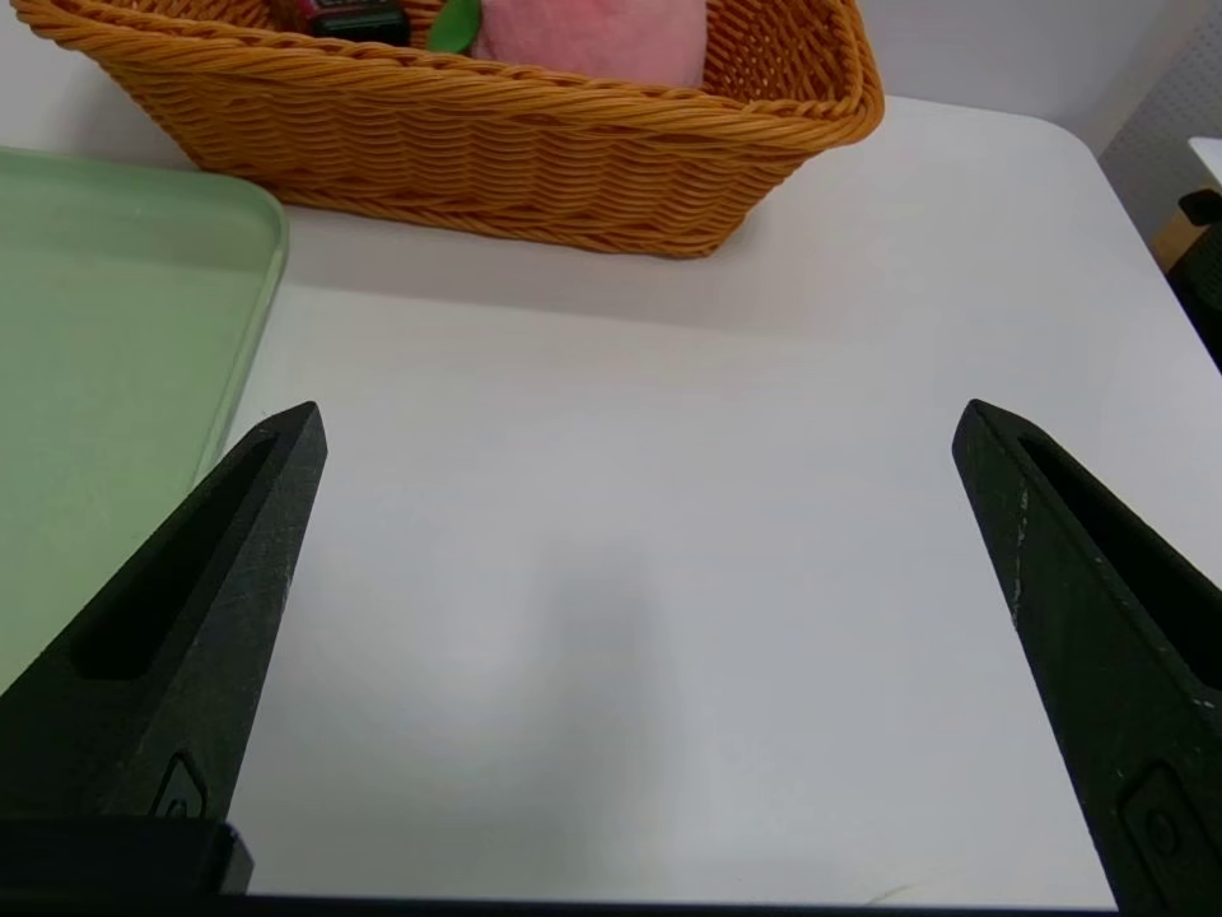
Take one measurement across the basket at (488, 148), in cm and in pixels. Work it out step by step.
Real size ≈ 26.1 cm
Opposite edges: (162, 128), (873, 128)
Size in pixels = 873 − 162 = 711 px
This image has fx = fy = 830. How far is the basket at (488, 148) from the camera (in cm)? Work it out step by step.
Depth = focal length × real size ÷ size in pixels = 830 × 26.1 ÷ 711 = 30.5 cm
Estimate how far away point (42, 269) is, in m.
0.31
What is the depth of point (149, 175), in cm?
33.4
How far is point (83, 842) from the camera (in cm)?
6.1
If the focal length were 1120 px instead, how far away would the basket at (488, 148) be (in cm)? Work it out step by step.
Depth = focal length × real size ÷ size in pixels = 1120 × 26.1 ÷ 711 = 41.1 cm
